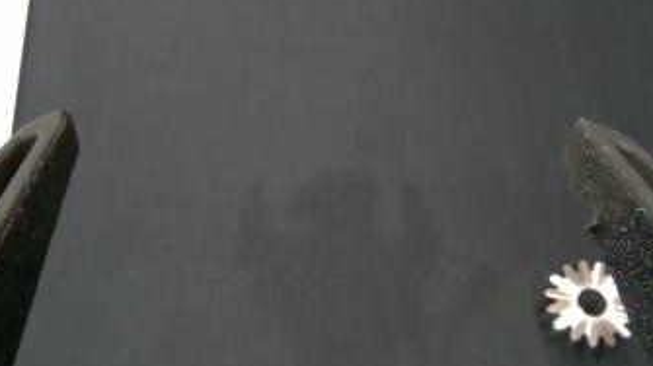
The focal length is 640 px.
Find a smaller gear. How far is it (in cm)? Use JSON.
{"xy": [587, 306], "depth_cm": 37.1}
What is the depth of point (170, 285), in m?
0.447
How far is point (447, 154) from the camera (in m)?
0.457
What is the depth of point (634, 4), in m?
0.488
